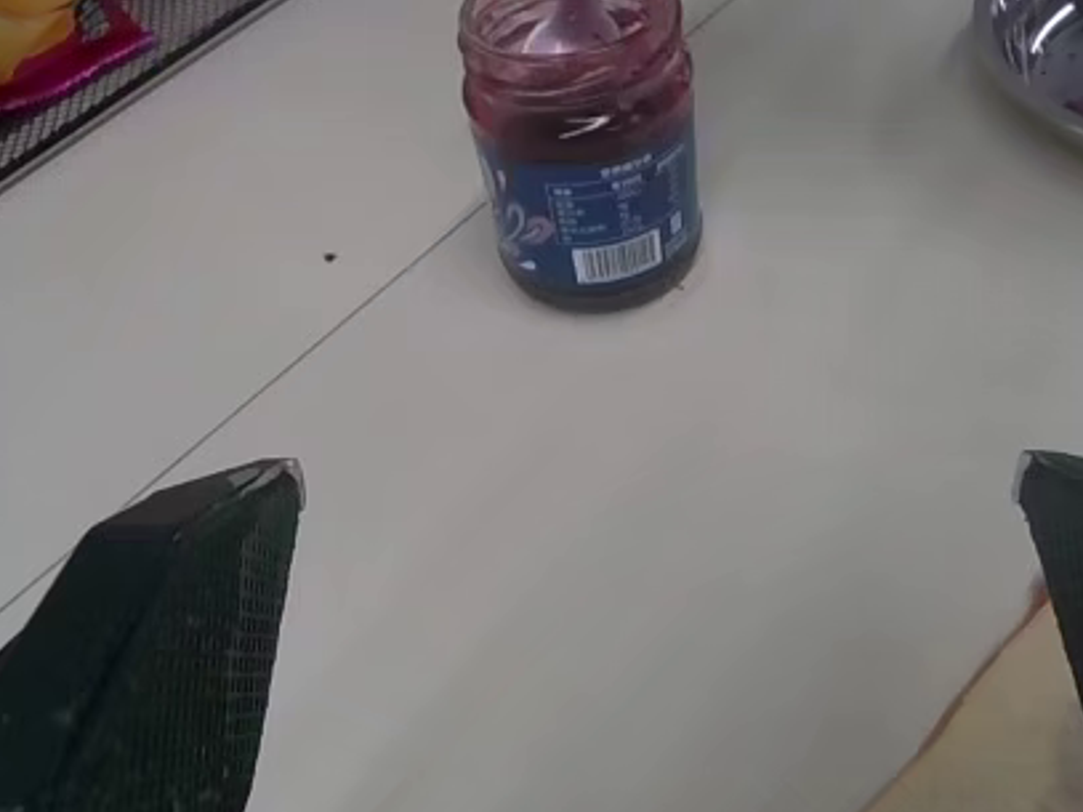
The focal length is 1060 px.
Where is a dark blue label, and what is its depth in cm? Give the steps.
Pixel: (581, 227)
Endpoints: (496, 219), (695, 201)
Apparent size = √((695 − 496)² + (219 − 201)²) = 200 px
Physical size ≈ 5.2 cm
Distance from the camera = focal length × physical size ÷ apparent size = 1060 × 5.2 ÷ 200 = 27.6 cm
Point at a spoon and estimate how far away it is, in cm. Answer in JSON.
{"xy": [581, 22], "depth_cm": 24.1}
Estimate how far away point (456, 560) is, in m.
0.248
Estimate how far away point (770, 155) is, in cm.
32.6
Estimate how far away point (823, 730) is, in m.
0.207
